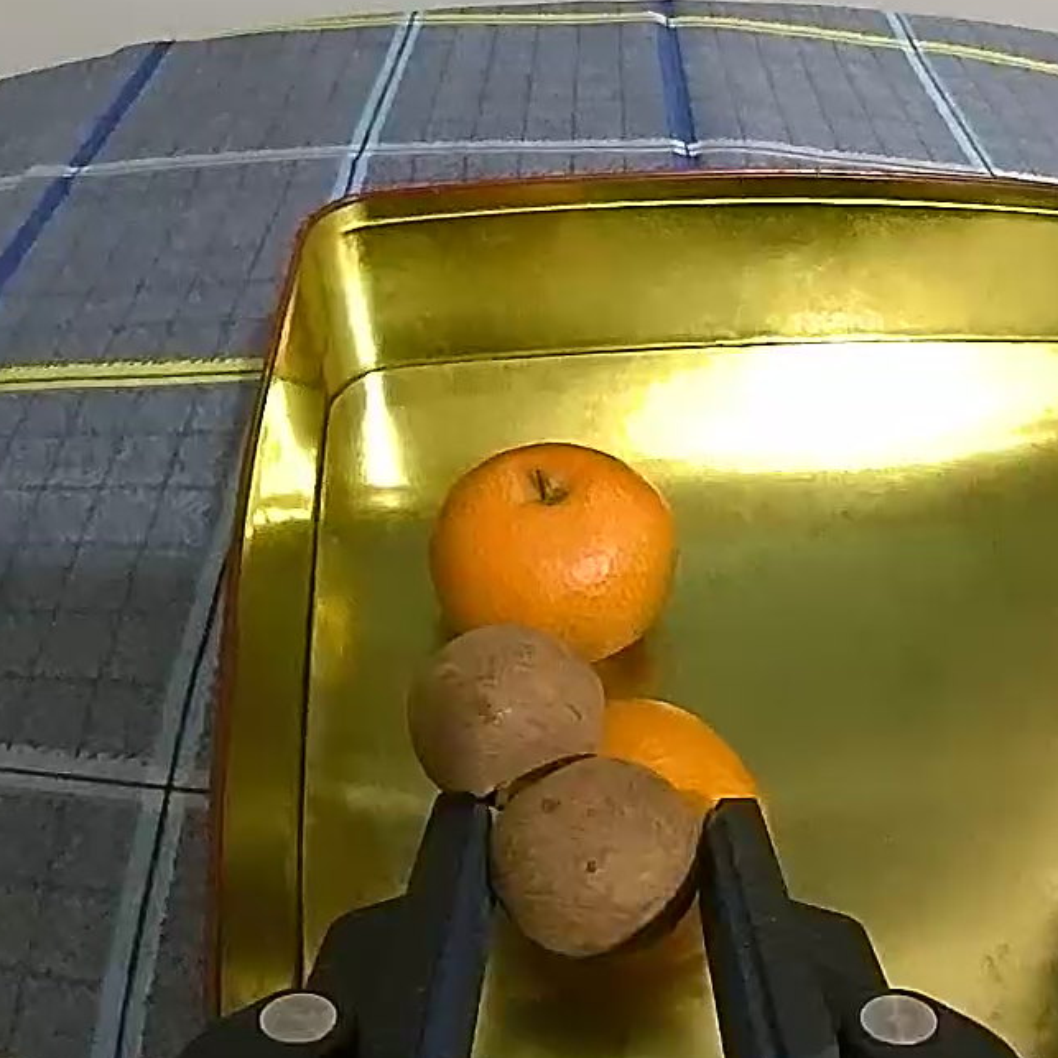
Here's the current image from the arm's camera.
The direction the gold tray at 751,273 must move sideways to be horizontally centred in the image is left.
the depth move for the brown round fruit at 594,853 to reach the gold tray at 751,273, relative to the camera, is farther
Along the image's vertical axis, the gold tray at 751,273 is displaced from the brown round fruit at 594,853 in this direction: up.
